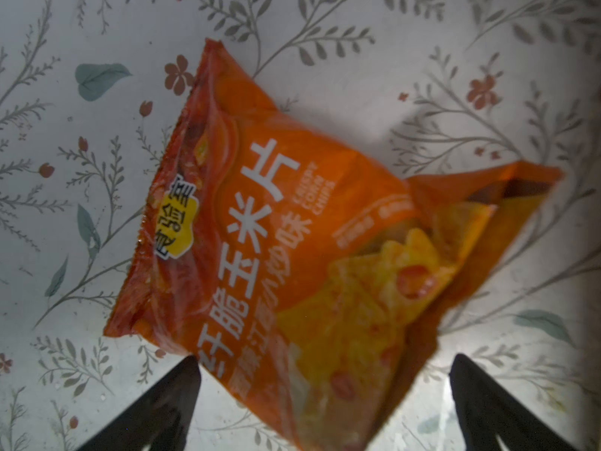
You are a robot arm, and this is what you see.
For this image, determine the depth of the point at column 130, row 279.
127 mm
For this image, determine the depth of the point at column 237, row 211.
85 mm
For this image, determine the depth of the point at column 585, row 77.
92 mm
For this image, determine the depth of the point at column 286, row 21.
118 mm
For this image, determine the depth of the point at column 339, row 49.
114 mm
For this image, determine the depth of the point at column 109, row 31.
138 mm
